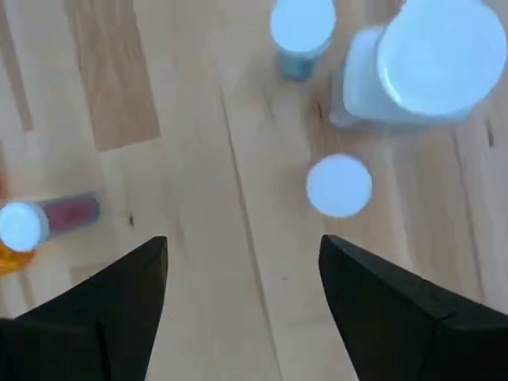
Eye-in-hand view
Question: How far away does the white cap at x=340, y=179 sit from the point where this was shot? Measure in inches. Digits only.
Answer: 5.6

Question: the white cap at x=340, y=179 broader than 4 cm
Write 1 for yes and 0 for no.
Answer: 0

